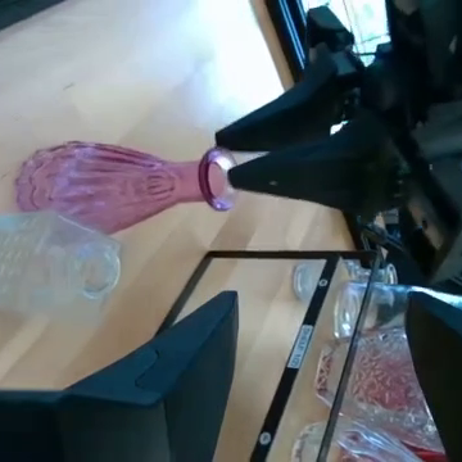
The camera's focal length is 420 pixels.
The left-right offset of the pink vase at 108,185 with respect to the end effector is 11.3 cm left.
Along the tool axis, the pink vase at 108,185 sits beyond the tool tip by 14.3 cm.
